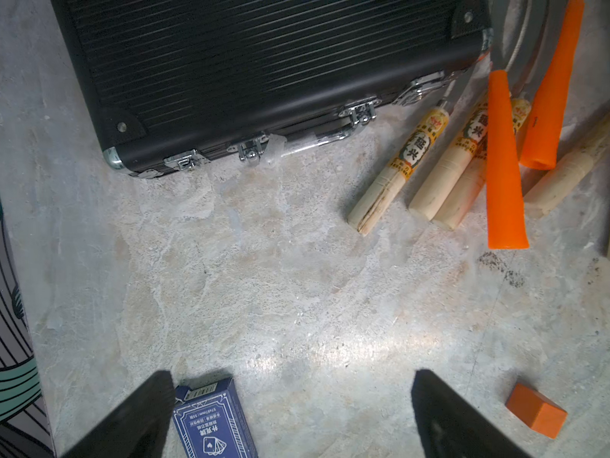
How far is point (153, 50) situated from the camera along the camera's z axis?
0.173 metres

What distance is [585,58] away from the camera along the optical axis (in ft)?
0.875

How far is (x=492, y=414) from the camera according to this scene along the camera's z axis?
29.0 centimetres

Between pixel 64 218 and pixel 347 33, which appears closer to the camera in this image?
pixel 347 33

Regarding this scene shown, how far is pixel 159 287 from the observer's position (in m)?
0.247

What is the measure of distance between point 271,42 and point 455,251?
0.245m

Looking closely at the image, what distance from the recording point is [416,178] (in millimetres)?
261

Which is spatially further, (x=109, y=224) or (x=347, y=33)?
(x=109, y=224)

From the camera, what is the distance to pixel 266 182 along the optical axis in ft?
0.815

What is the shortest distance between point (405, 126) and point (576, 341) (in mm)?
286

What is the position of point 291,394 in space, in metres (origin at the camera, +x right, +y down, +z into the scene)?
(-0.015, 0.163, 0.268)

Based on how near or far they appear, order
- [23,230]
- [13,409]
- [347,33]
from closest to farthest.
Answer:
[347,33] < [23,230] < [13,409]

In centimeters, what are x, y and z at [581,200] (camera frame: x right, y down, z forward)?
(28.2, -2.7, 27.9)

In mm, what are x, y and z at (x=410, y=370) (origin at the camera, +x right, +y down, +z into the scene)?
(112, 140, 277)

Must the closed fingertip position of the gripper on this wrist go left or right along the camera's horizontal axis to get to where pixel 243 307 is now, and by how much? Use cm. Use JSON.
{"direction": "left", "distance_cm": 5.8}

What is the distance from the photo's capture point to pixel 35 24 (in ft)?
0.720

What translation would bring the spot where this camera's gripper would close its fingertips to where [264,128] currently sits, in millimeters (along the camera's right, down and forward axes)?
(-27, -123, 100)

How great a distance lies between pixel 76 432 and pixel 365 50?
1.401ft

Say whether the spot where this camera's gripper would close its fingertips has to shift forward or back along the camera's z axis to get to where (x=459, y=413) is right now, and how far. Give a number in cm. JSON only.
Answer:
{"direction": "back", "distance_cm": 2.1}

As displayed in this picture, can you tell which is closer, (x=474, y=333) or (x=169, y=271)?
(x=169, y=271)

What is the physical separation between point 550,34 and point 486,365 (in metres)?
0.311

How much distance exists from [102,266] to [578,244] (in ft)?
1.588

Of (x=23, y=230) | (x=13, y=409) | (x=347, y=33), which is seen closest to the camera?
(x=347, y=33)

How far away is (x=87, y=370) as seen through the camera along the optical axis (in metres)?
0.246

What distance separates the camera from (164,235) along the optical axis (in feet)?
0.798

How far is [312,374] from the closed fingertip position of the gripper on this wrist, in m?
0.197

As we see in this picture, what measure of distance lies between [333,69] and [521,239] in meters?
0.196
